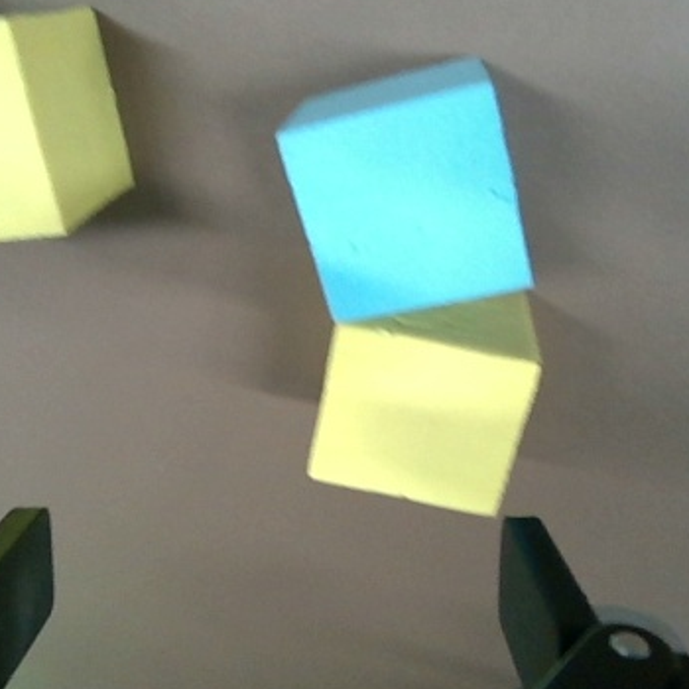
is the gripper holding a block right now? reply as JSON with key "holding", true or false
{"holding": false}
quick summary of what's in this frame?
A wrist-cam view of a blue cube touching a yellow cube on a grey-brown surface, with another yellow block cut off at the upper left and dark gripper fingers at the bottom corners.
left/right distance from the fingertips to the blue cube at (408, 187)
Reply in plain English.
To be in line with the blue cube at (408, 187), the fingertips should slide 1.3 inches right.
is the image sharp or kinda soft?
It's a bit soft and grainy, but object edges are still easy to make out.
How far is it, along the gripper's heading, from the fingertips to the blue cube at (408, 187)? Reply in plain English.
The blue cube at (408, 187) lies ahead of the gripper tips, along the gripper axis, by 2.0 inches.
